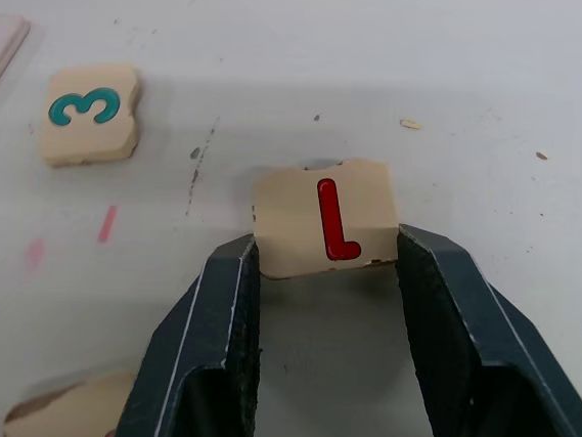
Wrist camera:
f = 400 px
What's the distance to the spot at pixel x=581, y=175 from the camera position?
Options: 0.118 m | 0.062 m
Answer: 0.118 m
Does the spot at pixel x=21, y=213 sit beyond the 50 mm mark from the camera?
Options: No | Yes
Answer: Yes
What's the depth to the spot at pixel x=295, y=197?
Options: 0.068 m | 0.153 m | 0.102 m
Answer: 0.102 m
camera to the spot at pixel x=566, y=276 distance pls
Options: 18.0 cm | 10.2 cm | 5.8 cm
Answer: 10.2 cm
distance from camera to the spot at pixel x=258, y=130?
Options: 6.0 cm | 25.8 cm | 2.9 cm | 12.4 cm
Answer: 12.4 cm
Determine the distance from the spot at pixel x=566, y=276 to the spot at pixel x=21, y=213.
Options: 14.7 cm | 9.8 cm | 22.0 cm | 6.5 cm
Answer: 14.7 cm
